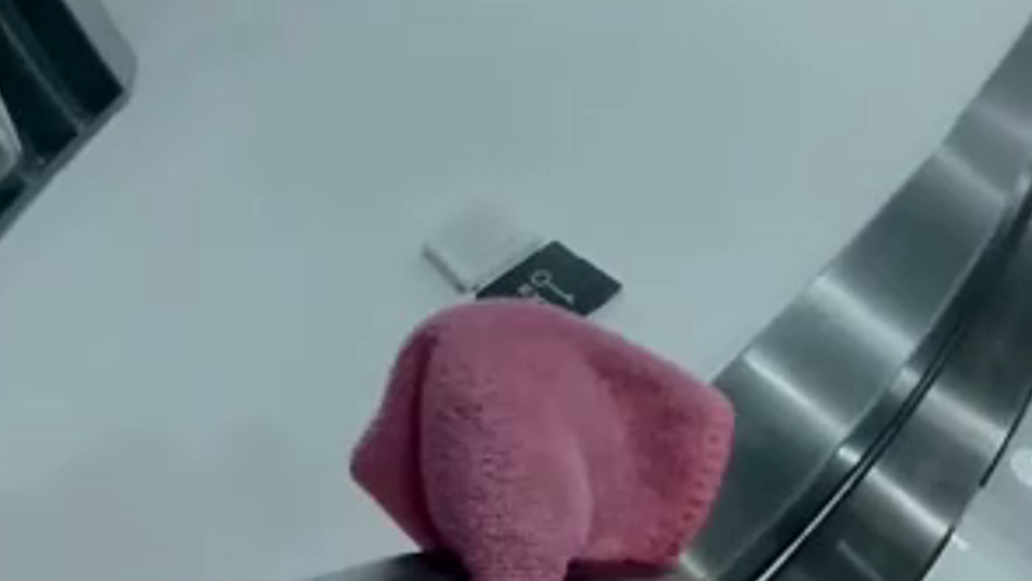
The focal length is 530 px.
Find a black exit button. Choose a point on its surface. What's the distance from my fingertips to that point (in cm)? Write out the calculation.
Where the fingertips would meet: pixel (480, 534), depth ~ 10.7 cm
Black exit button: pixel (554, 278), depth ~ 40.6 cm
Forward = object depth - fingertip depth = 40.6 - 10.7 = 29.9 cm
Right of the fingertips ~ 3.9 cm
Down from the fingertips ~ -5.8 cm
Total distance = sqrt(forward**2 + right**2 + down**2) = sqrt(29.9**2 + 3.9**2 + (-5.8)**2) = 30.7 cm
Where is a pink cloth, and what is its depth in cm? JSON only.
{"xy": [529, 446], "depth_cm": 10.4}
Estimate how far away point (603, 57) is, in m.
0.621
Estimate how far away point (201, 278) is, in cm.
55.6
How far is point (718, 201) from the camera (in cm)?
41.4
